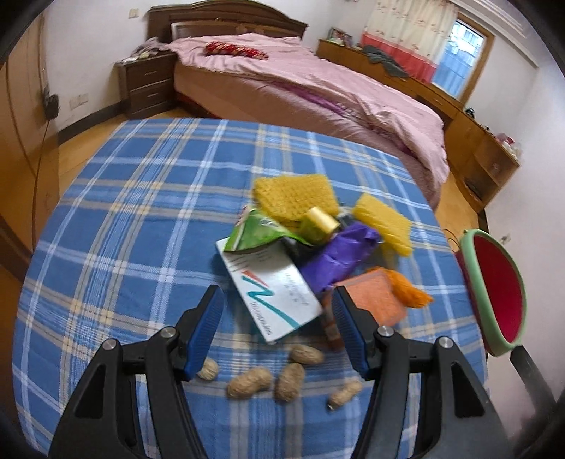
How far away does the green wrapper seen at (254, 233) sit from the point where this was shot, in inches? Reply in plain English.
The depth is 6.2 inches.
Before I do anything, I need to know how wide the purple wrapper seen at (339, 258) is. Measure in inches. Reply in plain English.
1.3 inches
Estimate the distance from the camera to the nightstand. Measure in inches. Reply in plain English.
I'd say 43.4 inches.
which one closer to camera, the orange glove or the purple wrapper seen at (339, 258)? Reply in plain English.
I'd say the orange glove.
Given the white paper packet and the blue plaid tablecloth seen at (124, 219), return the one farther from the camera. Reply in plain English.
Farther: the blue plaid tablecloth
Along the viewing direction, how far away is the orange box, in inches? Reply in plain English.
It's 5.4 inches away.
